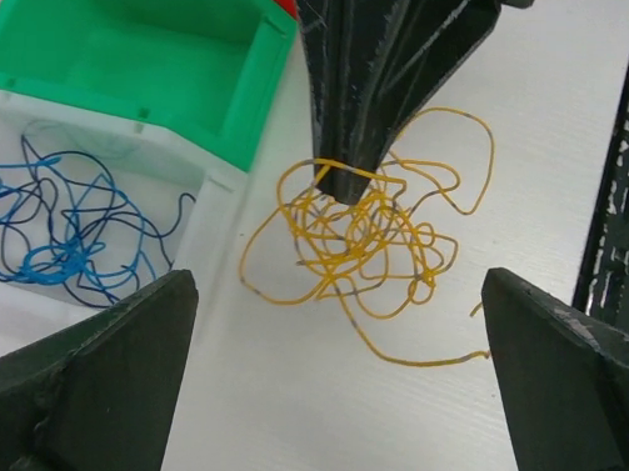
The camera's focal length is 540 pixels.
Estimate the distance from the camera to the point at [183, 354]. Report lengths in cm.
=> 14.0
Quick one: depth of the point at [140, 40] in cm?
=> 42.6
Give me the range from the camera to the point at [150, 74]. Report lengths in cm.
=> 41.8
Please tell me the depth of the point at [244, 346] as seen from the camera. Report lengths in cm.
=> 36.0
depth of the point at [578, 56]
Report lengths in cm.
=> 39.3
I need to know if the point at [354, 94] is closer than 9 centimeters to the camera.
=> Nope
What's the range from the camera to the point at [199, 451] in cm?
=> 34.6
